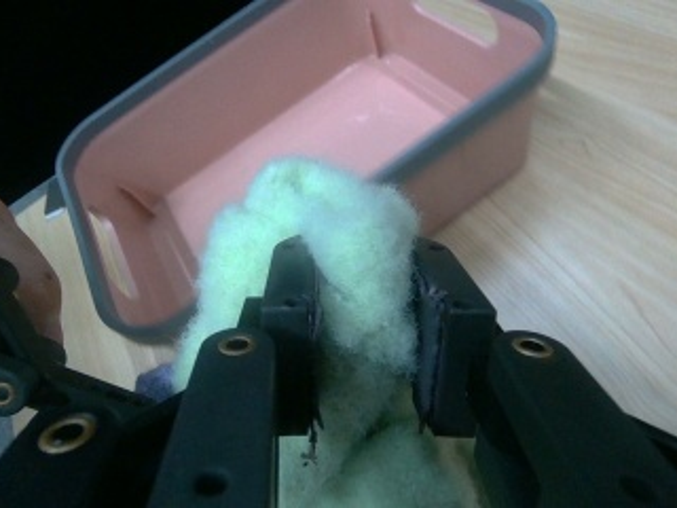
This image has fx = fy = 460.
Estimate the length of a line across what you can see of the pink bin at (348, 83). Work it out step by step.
True size ≈ 27.3 cm
Edge pixels: (75, 226), (553, 30)
Size in pixels = √((553 - 75)² + (226 - 30)²) = 517 px
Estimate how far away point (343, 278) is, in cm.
8.8
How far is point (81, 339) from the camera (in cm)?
33.5
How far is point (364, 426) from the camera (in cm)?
8.5
